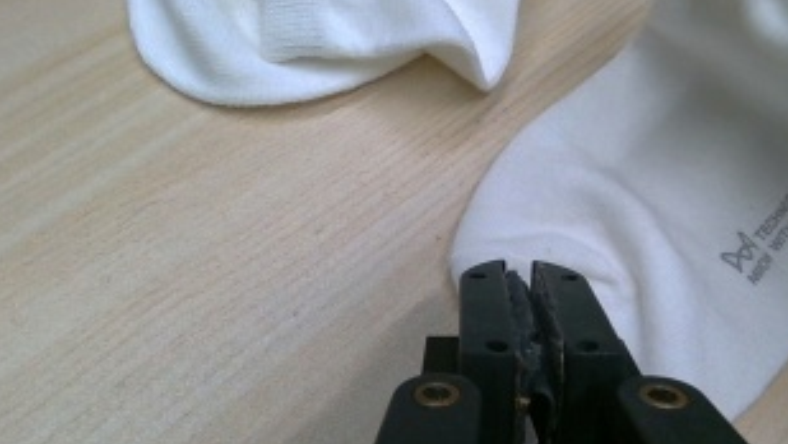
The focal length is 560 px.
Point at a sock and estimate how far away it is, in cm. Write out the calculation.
Position in the image: (248, 39)
Edge pixels: (136, 40), (511, 40)
Size in pixels = 511 - 136 = 375 px
True size ≈ 9.0 cm
Distance = focal length × true size / size in pixels = 560 × 9.0 / 375 = 13.4 cm
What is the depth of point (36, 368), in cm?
9.8
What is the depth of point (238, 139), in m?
0.126
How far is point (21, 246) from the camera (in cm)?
10.7
